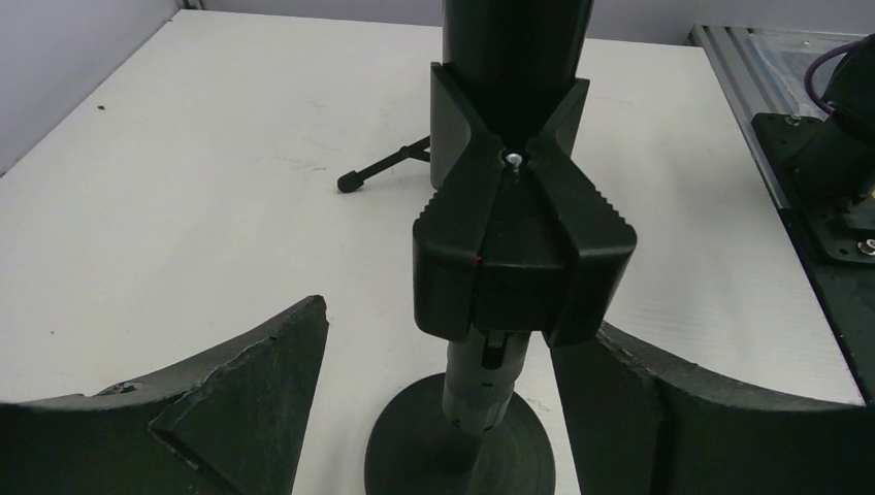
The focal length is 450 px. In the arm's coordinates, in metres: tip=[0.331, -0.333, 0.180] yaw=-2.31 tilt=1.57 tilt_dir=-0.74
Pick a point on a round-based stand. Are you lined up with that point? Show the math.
Round-based stand: at (406, 461)
Spot straight below the gripper: (438, 440)
Gap right in the picture: about -0.018 m
Gap up in the picture: about -0.011 m
Picture right, in the arm's axes = (cos(yaw), sin(yaw)) = (cos(-2.31), sin(-2.31)) = (-0.674, -0.739)
Picture up, in the arm's axes = (-sin(yaw), cos(yaw)) = (0.739, -0.674)
Move = gap right * picture right + gap up * picture up = -0.018 * (-0.674, -0.739) + (-0.011) * (0.739, -0.674) = (0.004, 0.021) m
Target = tip + move = (0.331, -0.333) + (0.004, 0.021) = (0.335, -0.312) m
Length of the move = sqrt(0.004^2 + 0.021^2) = 0.021 m
Lined up (within 0.02 m)? 0.021 >= 0.02, so no
